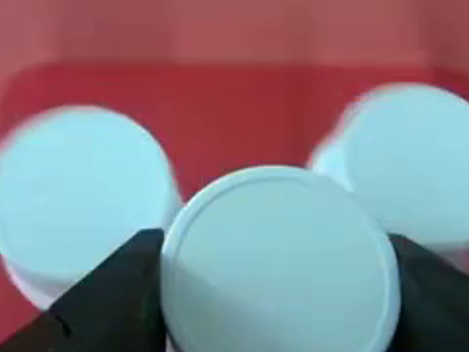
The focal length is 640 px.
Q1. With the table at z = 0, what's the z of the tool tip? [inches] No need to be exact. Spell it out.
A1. three inches

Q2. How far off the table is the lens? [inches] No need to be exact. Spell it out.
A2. seven inches

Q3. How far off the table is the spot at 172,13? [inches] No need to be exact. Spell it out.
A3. one inch

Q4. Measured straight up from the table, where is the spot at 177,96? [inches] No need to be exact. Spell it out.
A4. zero inches

